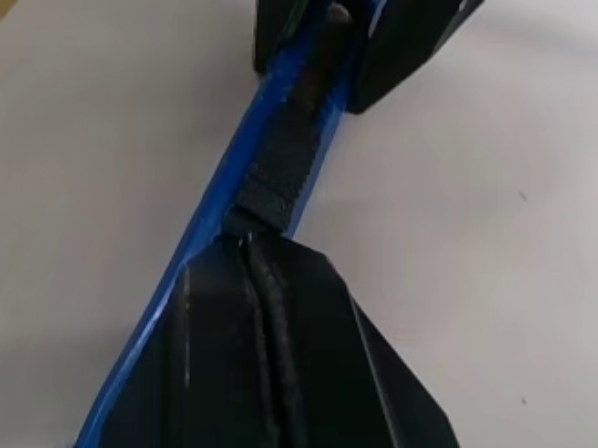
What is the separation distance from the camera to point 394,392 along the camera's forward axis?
67 millimetres

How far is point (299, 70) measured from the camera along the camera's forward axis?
11.9 cm

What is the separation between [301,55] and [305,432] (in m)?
0.074

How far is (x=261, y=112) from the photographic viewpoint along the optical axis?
115 millimetres

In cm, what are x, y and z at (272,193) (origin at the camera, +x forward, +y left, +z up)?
(11.0, 0.4, 0.5)

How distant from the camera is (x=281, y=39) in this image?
4.55 inches

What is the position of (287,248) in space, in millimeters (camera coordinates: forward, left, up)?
(83, 2, -3)

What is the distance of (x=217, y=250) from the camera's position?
0.085 m

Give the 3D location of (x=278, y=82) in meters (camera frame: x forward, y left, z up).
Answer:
(0.116, 0.004, 0.023)

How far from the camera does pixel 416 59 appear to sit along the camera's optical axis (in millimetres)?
112

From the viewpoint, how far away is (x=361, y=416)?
0.063m

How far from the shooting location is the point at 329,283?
0.076m

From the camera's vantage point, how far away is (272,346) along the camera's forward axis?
68 millimetres
